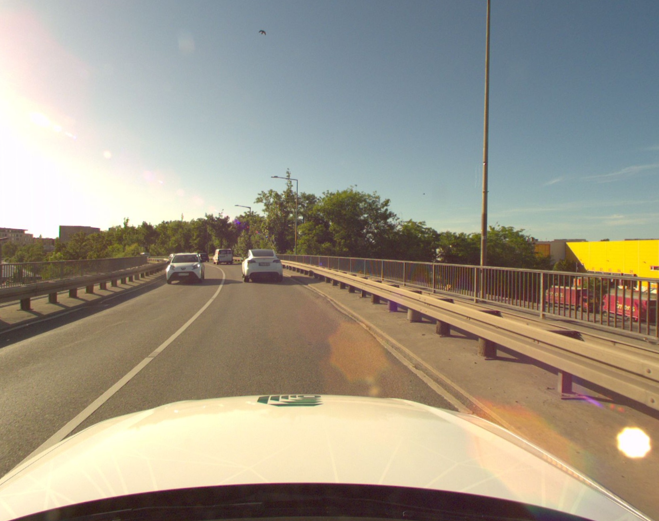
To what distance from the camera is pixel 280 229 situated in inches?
1837

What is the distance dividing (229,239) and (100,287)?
163ft

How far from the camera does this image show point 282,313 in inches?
371

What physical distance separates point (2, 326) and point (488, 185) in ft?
40.2

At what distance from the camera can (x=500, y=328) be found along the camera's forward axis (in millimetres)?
4665

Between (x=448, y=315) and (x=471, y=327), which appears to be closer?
(x=471, y=327)

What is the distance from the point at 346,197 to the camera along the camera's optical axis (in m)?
40.7

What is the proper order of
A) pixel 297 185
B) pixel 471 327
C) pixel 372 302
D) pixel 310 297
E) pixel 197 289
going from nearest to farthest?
1. pixel 471 327
2. pixel 372 302
3. pixel 310 297
4. pixel 197 289
5. pixel 297 185

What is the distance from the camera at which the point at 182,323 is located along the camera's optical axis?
8089 mm

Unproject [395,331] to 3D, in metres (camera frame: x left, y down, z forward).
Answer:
(-1.13, 1.23, 7.06)

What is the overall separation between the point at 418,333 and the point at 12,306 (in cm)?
1040

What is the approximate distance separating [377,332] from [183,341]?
347 centimetres

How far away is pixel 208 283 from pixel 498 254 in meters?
40.7

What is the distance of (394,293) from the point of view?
27.4 ft

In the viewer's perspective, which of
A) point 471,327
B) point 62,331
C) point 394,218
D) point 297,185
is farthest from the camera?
point 394,218

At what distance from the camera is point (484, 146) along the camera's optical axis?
11.1m

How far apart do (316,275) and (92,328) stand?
42.3 feet

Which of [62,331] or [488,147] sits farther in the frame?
[488,147]

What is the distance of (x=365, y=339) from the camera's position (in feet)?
22.0

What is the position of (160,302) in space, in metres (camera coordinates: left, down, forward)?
(5.29, 1.29, 11.65)

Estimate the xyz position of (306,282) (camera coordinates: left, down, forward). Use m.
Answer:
(1.08, 0.97, 17.75)

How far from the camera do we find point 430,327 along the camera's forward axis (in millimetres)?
7373

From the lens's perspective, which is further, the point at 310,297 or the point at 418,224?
the point at 418,224
